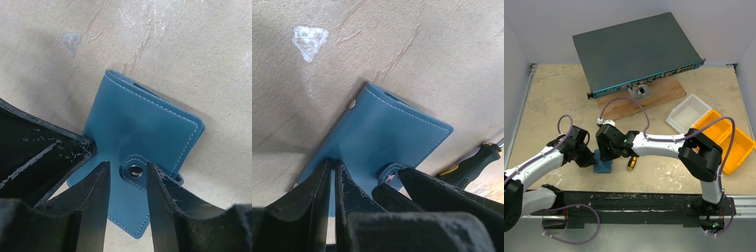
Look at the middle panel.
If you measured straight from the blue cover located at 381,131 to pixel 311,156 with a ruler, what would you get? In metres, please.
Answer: 0.051
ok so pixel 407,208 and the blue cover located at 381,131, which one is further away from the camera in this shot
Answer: blue cover located at 381,131
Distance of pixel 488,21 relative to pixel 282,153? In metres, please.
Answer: 0.155
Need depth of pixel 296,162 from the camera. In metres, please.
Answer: 0.146
